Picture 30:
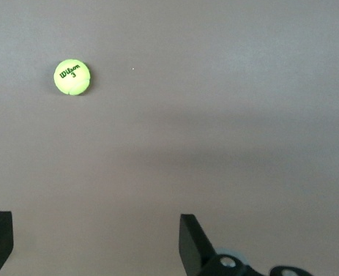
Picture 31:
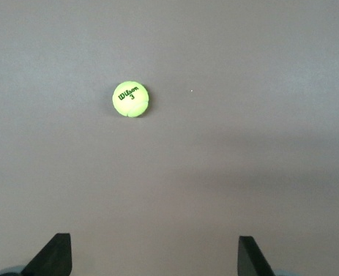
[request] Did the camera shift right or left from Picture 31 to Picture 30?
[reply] right
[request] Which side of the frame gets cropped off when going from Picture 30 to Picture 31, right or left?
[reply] right
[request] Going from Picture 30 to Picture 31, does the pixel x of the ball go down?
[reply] no
